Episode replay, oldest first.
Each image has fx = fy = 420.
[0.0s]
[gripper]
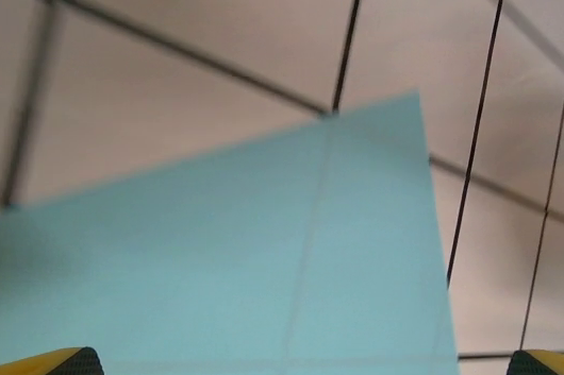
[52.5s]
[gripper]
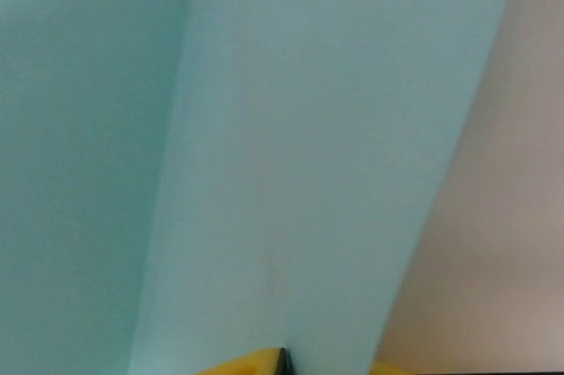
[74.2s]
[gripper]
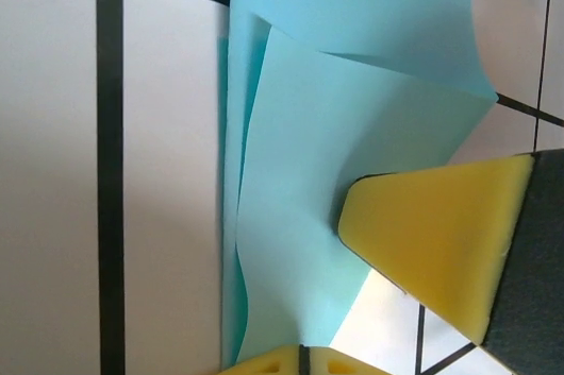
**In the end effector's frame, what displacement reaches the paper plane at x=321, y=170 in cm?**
0.4 to the right / 3.8 up / 2.3 forward

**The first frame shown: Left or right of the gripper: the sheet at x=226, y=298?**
left

